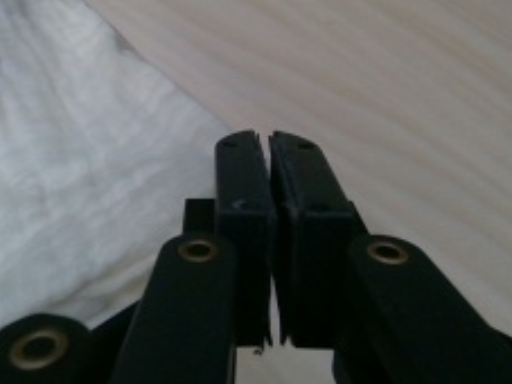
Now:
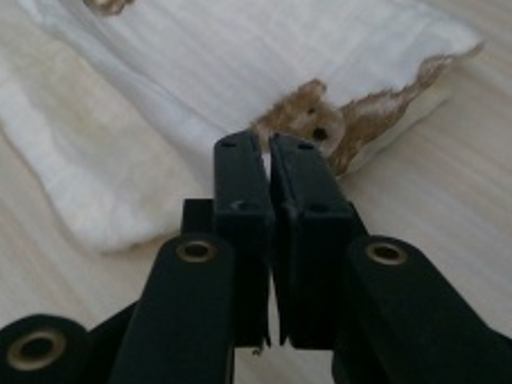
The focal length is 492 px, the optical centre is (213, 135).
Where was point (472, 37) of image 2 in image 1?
hidden
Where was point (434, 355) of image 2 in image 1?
on the gripper
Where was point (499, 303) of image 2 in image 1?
out of view
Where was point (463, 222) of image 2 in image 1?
out of view
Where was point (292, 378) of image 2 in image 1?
out of view
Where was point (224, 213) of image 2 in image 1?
on the gripper
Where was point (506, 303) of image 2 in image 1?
out of view
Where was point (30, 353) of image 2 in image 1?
on the gripper
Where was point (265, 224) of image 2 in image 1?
on the gripper
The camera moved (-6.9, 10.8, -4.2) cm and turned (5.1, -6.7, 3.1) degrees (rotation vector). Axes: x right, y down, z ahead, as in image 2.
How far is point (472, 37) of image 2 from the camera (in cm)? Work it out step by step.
Same point in image 1: hidden, so can't triangulate
Estimated depth: about 17.4 cm
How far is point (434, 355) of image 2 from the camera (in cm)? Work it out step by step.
Same point in image 1: it moves with the camera, so can't triangulate
Estimated depth: about 5.1 cm
